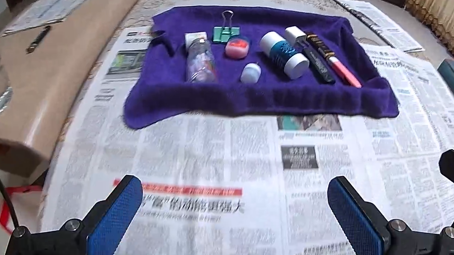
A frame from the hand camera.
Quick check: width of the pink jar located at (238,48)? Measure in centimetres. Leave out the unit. 3.3
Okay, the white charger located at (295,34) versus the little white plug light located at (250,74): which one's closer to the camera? little white plug light
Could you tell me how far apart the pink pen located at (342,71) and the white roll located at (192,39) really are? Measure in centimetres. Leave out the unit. 23.2
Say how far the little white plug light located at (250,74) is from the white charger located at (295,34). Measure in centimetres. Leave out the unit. 12.8
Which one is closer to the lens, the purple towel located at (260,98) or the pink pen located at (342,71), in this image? purple towel
